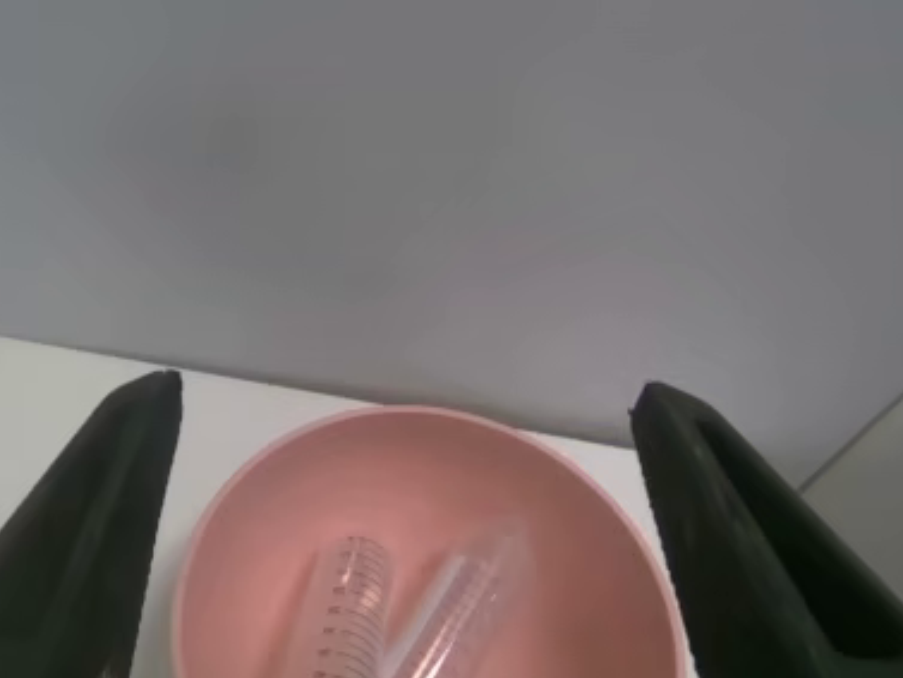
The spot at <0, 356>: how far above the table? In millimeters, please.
0 millimetres
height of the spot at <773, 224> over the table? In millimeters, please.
128 millimetres
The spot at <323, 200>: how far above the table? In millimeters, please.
108 millimetres
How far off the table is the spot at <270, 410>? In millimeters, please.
0 millimetres
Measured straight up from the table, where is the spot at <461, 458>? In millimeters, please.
60 millimetres
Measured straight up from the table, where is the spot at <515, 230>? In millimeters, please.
108 millimetres
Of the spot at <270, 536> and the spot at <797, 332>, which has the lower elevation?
the spot at <270, 536>
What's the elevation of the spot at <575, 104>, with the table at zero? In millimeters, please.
158 millimetres
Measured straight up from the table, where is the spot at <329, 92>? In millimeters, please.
149 millimetres
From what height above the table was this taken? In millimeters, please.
288 millimetres
